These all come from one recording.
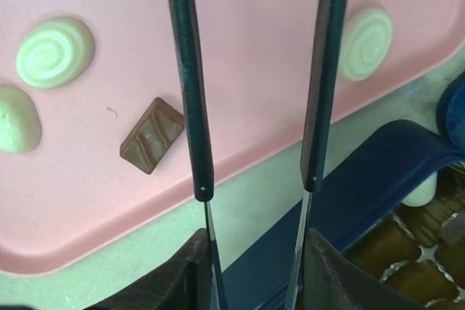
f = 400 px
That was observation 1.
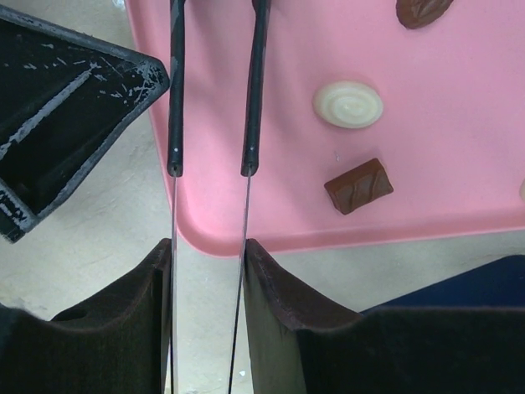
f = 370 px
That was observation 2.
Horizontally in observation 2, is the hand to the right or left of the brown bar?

Left.

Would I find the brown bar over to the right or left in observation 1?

Left.

